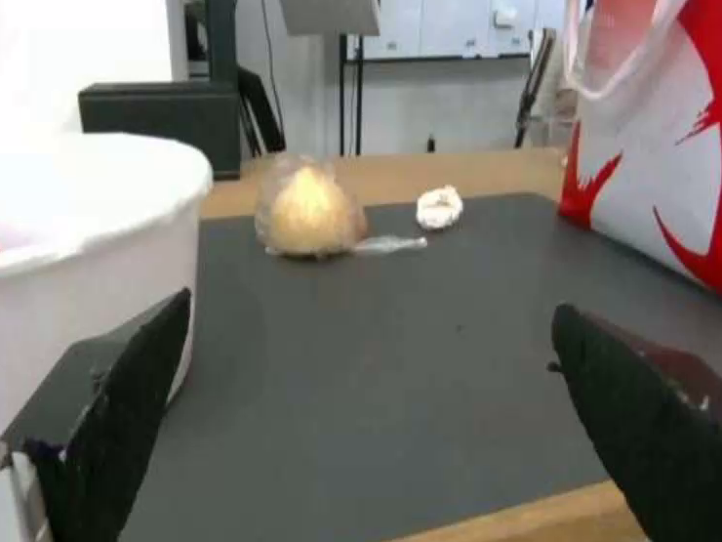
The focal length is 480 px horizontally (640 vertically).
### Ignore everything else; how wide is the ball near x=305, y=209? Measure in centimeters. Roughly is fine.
9 centimeters

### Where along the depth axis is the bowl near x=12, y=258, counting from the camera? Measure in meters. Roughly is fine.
0.16 meters

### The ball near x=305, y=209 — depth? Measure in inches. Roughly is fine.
17 inches

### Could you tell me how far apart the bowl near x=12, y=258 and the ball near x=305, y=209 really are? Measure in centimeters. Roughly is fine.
28 centimeters

